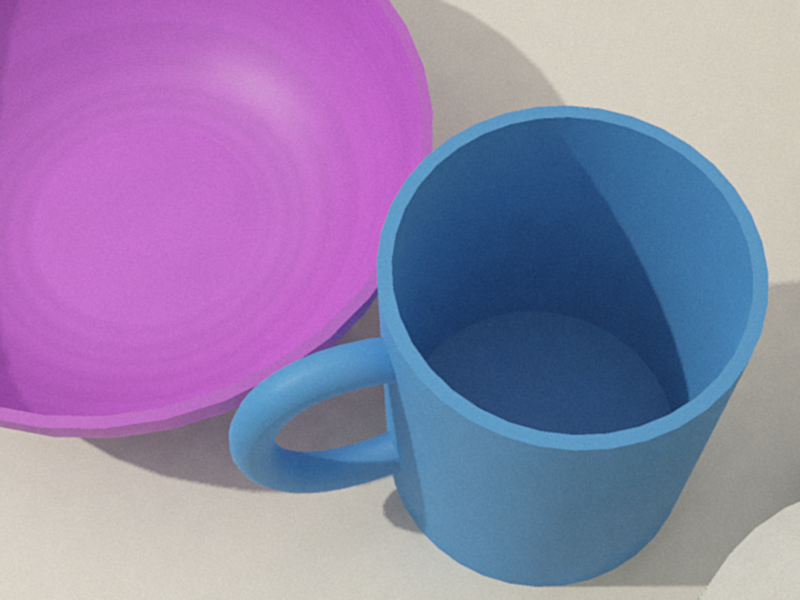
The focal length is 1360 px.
### what depth is the mug near (539, 331) at
(Unit: cm) Number only.
36.5

### How far into the scene is point (439, 128), counting from the camera, in cm? Number only.
40.0

### What's the z-distance of point (473, 548) from the camera, in cm? Number only.
32.4

### Does point (59, 93) lie beyond 80 centimetres of the camera?
no

### How big is the depth gap between point (317, 218) and point (159, 424), in cm? Number only.
6.8

